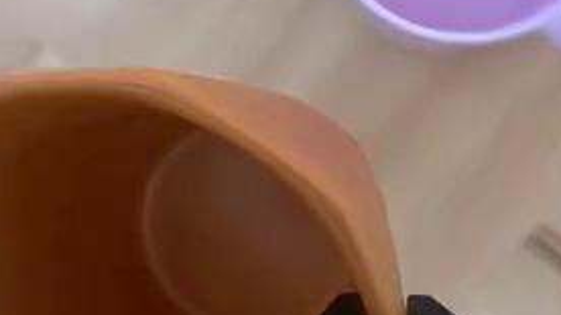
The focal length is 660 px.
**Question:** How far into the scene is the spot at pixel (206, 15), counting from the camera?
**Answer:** ~28.2 cm.

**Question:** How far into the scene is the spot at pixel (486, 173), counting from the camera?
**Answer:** ~27.0 cm.

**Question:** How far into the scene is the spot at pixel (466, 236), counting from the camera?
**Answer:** ~27.3 cm.

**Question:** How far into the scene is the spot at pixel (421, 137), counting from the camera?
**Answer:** ~27.2 cm.

